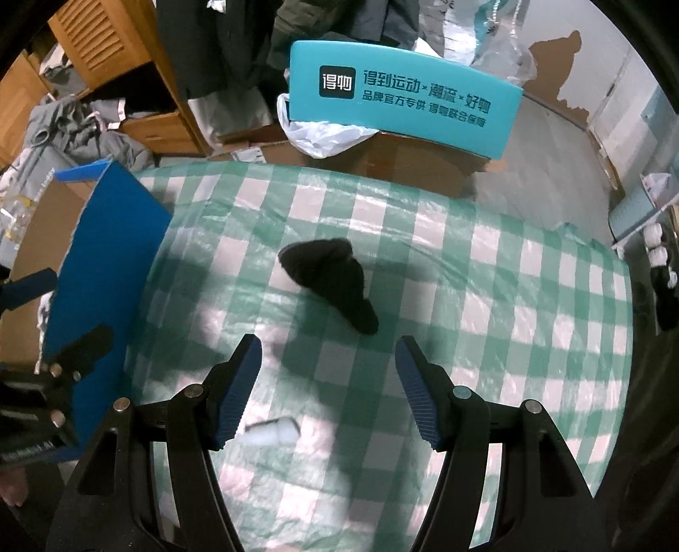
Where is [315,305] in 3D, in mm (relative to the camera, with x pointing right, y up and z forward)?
(-12, -27, 229)

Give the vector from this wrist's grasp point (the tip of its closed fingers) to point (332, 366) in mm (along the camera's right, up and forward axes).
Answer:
(2, -42, 85)

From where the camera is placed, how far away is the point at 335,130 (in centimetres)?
35.5

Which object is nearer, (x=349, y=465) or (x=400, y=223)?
(x=349, y=465)

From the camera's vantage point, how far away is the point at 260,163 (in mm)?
259

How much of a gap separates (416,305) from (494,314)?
82mm

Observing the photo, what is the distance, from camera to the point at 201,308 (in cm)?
22.2

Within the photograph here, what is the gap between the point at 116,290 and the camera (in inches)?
7.80

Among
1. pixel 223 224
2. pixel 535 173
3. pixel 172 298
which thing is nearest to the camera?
pixel 172 298

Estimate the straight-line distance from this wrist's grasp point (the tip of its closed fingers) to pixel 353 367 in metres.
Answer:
0.096

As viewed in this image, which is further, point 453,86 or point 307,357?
point 453,86

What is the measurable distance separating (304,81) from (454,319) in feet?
1.204

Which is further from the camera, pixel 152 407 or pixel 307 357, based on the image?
pixel 307 357

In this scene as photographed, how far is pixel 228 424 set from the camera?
70mm

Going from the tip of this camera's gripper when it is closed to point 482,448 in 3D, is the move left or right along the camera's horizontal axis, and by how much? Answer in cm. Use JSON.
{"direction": "right", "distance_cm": 3.9}

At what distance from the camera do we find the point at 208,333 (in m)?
0.217

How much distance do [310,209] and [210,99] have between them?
54.9 cm

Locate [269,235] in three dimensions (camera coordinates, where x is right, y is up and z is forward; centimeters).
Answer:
(-5.6, 3.7, 24.4)

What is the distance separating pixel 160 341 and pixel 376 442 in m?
0.219

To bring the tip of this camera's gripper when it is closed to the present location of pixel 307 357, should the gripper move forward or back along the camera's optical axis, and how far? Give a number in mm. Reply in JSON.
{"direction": "forward", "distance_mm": 87}

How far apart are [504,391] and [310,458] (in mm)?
192

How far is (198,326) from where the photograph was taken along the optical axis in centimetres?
21.7

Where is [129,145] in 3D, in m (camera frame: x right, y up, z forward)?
(-0.733, 0.474, 0.664)

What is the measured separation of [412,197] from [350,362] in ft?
0.534

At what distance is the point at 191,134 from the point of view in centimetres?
66.1

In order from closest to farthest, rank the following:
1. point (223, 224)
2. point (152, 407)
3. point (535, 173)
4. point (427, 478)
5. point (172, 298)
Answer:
1. point (152, 407)
2. point (427, 478)
3. point (172, 298)
4. point (223, 224)
5. point (535, 173)

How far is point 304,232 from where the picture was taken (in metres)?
0.245
